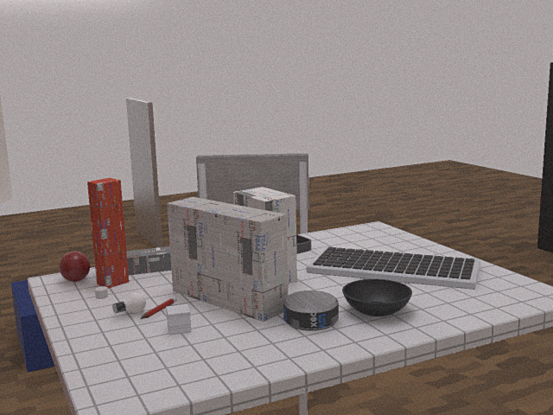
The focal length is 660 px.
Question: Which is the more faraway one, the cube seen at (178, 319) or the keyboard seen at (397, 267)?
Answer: the keyboard

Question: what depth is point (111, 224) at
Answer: 1165 mm

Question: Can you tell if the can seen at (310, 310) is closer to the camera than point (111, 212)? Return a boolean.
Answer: true

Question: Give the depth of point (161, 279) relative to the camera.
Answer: 1222 mm

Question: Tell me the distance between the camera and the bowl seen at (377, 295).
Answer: 1092 mm

